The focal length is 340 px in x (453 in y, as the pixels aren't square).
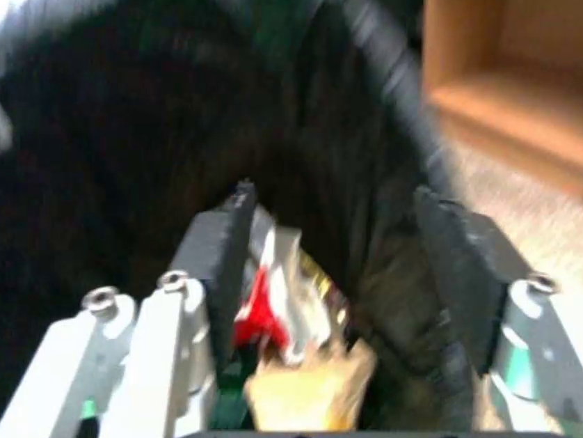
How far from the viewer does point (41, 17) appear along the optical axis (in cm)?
16.8

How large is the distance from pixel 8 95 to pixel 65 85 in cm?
2.4

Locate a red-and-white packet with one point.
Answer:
(268, 301)

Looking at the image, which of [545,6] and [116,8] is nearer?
[116,8]

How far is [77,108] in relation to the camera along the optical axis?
0.195 m

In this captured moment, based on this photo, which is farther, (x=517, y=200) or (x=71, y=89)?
(x=517, y=200)

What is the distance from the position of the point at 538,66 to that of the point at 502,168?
30.7 cm

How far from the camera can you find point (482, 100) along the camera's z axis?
2.574 feet

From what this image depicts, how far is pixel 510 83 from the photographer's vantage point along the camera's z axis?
2.671 feet

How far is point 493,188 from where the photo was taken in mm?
684

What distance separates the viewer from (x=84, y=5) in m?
0.170

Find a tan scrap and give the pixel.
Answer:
[313, 392]

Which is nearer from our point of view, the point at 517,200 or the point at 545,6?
the point at 517,200

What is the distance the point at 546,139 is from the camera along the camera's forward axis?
2.112ft

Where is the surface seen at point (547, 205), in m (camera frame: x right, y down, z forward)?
(0.493, -0.020, 0.627)

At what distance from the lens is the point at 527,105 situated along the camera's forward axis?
0.734 m

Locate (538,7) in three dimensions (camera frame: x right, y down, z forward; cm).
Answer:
(62.4, -40.1, 81.9)

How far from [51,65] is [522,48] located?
1068 mm
